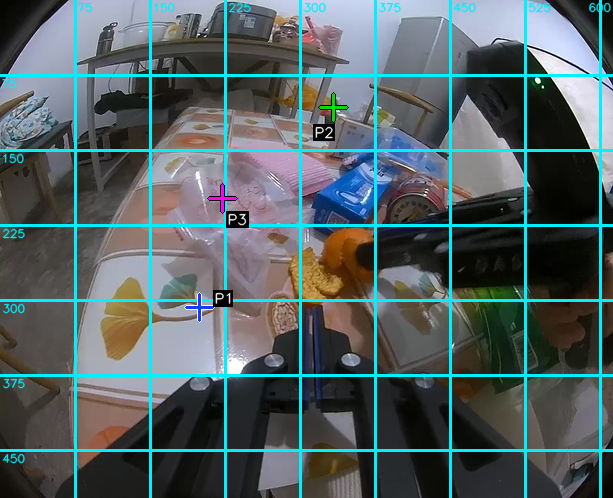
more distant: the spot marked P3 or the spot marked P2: the spot marked P2
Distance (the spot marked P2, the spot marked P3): 212.6 cm
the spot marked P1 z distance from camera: 12.1 cm
